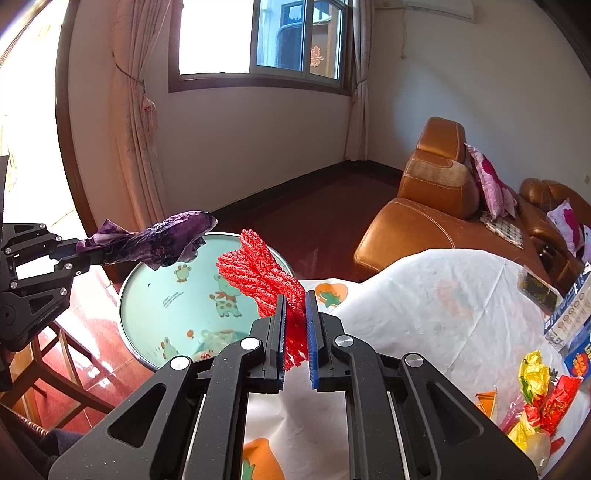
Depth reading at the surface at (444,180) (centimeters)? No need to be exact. Roughly 90 cm.
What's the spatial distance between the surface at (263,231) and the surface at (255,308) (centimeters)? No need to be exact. Roughly 110 cm.
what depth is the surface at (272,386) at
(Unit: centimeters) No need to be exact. Roughly 6 cm.
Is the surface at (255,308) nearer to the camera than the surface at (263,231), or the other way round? The surface at (255,308).
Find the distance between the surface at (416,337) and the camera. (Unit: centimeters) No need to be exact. Roughly 18 cm.
